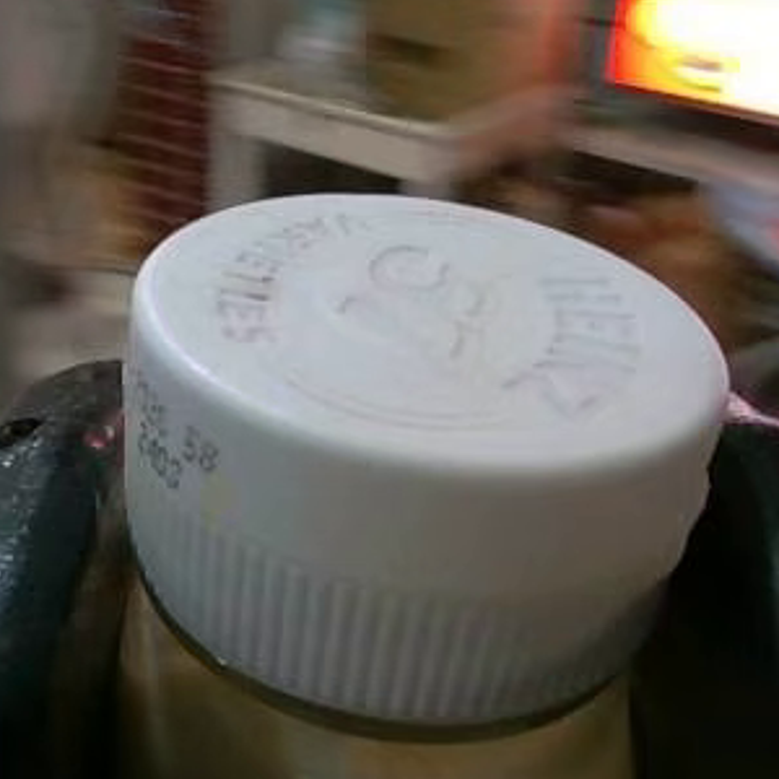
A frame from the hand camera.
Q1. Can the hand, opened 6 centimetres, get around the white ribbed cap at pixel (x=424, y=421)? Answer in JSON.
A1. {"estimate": true}

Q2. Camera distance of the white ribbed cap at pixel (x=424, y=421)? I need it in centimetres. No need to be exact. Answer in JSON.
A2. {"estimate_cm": 6}

